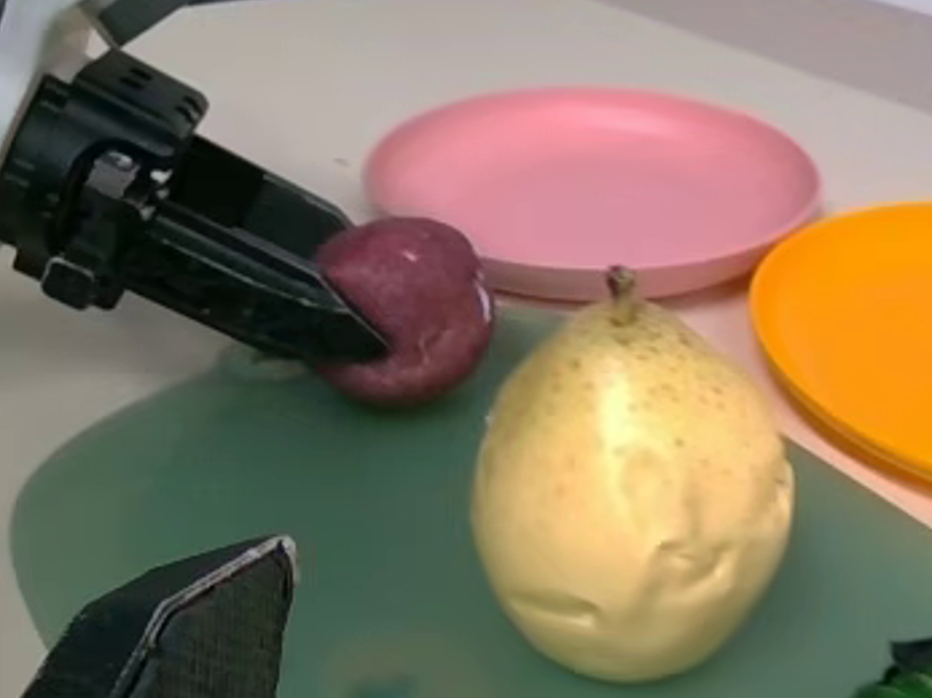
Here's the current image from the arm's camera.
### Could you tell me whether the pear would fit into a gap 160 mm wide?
Yes

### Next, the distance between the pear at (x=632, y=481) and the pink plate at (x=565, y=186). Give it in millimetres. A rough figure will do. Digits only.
306

